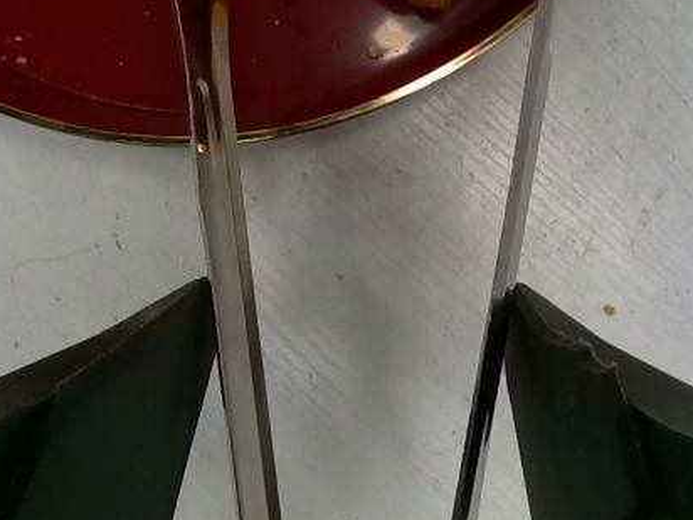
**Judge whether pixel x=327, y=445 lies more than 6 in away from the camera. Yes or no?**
yes

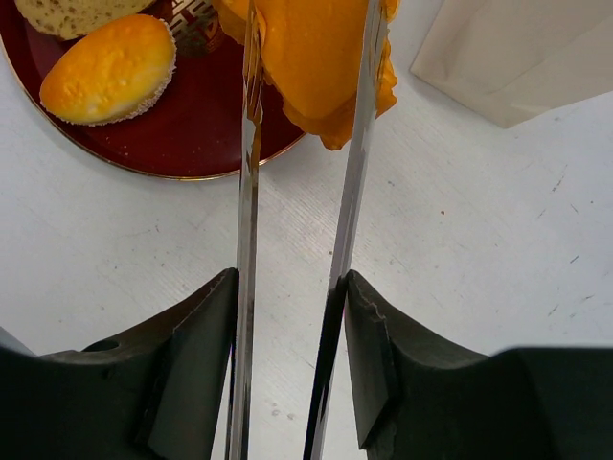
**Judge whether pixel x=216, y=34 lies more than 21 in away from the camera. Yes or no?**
no

